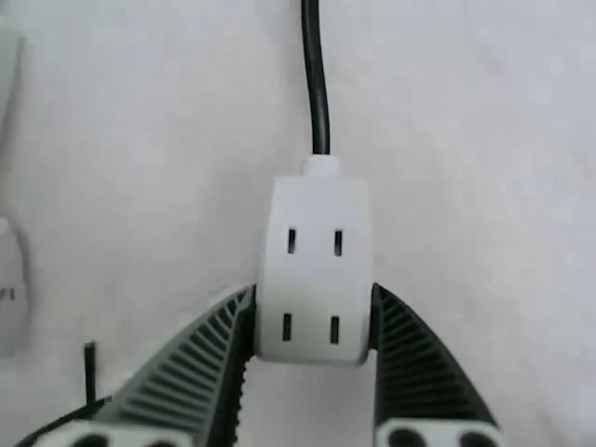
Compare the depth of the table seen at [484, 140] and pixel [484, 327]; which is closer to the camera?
table seen at [484, 140]
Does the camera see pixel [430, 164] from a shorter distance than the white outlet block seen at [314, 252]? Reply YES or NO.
NO
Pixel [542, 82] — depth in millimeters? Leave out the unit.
131
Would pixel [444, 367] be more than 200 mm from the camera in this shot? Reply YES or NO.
NO
